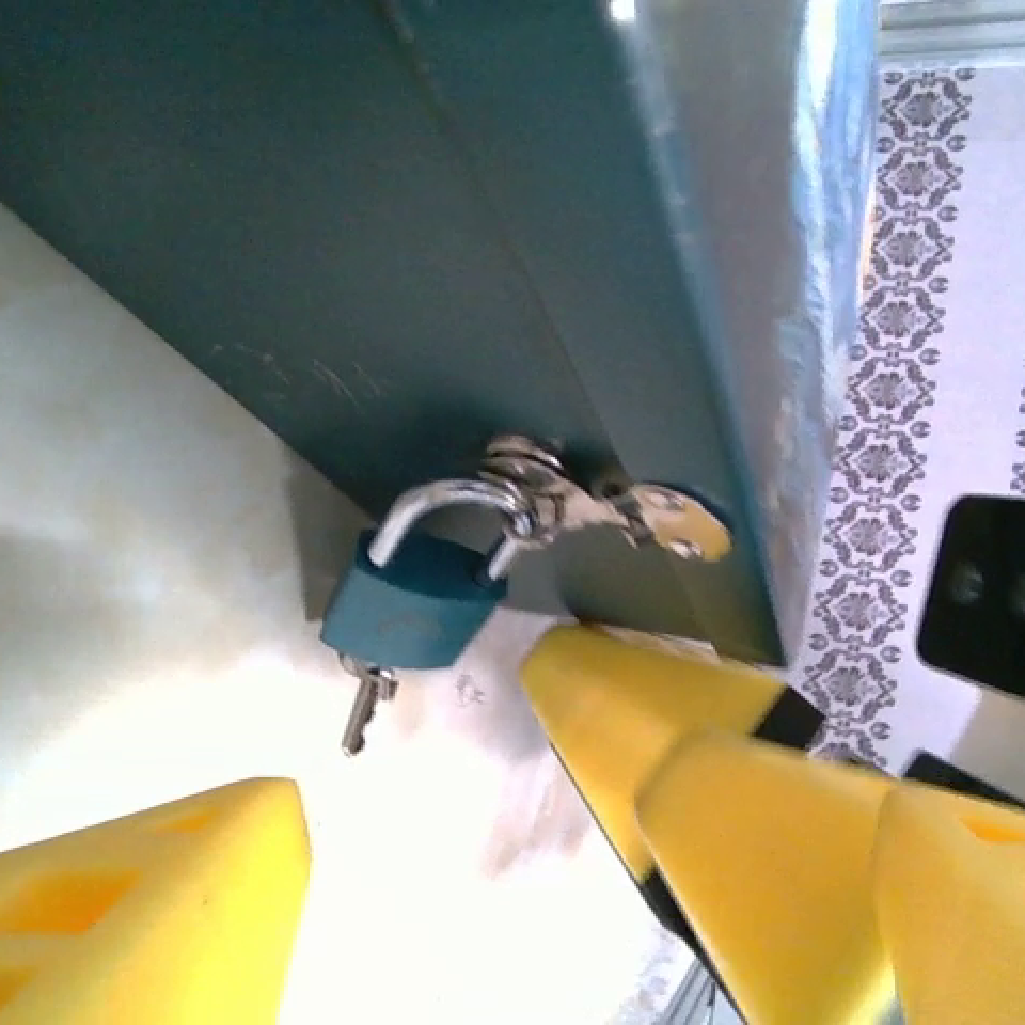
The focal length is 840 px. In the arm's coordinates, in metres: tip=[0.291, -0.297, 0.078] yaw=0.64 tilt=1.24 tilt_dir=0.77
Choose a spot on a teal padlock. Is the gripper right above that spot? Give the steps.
Teal padlock: at (413, 609)
Where the gripper would land: (149, 718)
Offset right in the image ≈ 0.023 m
Offset up in the image ≈ 0.010 m
Image right, in the arm's axes = (cos(yaw), sin(yaw)) = (cos(0.64), sin(0.64)) = (0.802, 0.597)
Image up, in the arm's axes = (-sin(yaw), cos(yaw)) = (-0.597, 0.802)
Move = offset right × image right + offset up × image up = 0.023 × (0.802, 0.597) + 0.010 × (-0.597, 0.802) = (0.012, 0.022) m
Target = tip + move = (0.291, -0.297) + (0.012, 0.022) = (0.303, -0.275) m
Distance to move = √(0.012² + 0.022²) = 0.025 m
Lined up (within 0.02 m)? 0.025 ≥ 0.02, so no
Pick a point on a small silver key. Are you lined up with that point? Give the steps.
Small silver key: at (361, 707)
Where the gripper would land: (149, 718)
Offset right in the image ≈ 0.040 m
Offset up in the image ≈ -0.020 m
Image right, in the arm's axes = (cos(yaw), sin(yaw)) = (cos(0.64), sin(0.64)) = (0.802, 0.597)
Image up, in the arm's axes = (-sin(yaw), cos(yaw)) = (-0.597, 0.802)
Move = offset right × image right + offset up × image up = 0.040 × (0.802, 0.597) + (-0.020) × (-0.597, 0.802) = (0.044, 0.008) m
Target = tip + move = (0.291, -0.297) + (0.044, 0.008) = (0.335, -0.289) m
Distance to move = √(0.044² + 0.008²) = 0.045 m
Lined up (within 0.02 m)? 0.045 ≥ 0.02, so no
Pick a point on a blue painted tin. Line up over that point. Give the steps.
Blue painted tin: at (560, 238)
Where the gripper would land: (149, 718)
Offset right in the image ≈ -0.008 m (as if seen from straight overhead; perspective puts the point's pixel right of the landing spot)
Offset up in the image ≈ 0.062 m
Image right, in the arm's axes = (cos(yaw), sin(yaw)) = (cos(0.64), sin(0.64)) = (0.802, 0.597)
Image up, in the arm's axes = (-sin(yaw), cos(yaw)) = (-0.597, 0.802)
Move = offset right × image right + offset up × image up = -0.008 × (0.802, 0.597) + 0.062 × (-0.597, 0.802) = (-0.043, 0.045) m
Target = tip + move = (0.291, -0.297) + (-0.043, 0.045) = (0.248, -0.252) m
Distance to move = √((-0.043)² + 0.045²) = 0.062 m
Lined up to begin with (within 0.02 m)? 0.062 ≥ 0.02, so no
